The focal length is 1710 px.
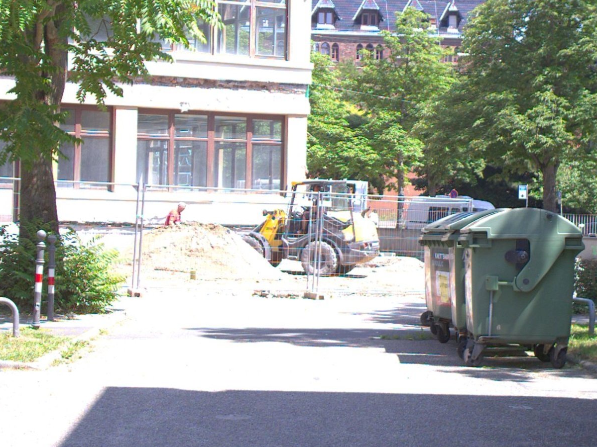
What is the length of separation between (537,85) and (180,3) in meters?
47.7

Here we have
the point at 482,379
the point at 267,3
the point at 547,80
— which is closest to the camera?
the point at 482,379

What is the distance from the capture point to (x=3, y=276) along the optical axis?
21.6 m

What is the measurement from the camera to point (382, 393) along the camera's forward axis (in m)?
13.1

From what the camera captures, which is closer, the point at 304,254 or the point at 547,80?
the point at 304,254

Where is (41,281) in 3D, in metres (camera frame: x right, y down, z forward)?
(-3.28, 0.74, 21.73)

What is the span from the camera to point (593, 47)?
61.5m

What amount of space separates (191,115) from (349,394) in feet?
129

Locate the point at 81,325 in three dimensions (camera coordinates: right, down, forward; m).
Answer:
(-2.54, 1.19, 19.93)

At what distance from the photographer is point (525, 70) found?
62.3 metres

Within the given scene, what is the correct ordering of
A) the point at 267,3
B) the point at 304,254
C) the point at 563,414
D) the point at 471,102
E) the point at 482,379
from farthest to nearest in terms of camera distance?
the point at 471,102
the point at 267,3
the point at 304,254
the point at 482,379
the point at 563,414

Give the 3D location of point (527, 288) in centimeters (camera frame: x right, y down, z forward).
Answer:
(206, 58, 1539)

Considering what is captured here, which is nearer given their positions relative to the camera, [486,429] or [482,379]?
[486,429]

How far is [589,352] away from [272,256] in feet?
82.8

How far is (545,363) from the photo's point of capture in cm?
1653

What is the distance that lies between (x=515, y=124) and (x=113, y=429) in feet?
168

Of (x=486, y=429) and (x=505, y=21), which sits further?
(x=505, y=21)

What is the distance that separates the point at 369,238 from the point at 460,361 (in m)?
27.0

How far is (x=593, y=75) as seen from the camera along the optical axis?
63475 millimetres

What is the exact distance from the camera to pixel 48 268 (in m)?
18.2

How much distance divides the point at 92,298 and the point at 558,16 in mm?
45769

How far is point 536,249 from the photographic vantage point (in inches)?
604

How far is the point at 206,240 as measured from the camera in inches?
1636
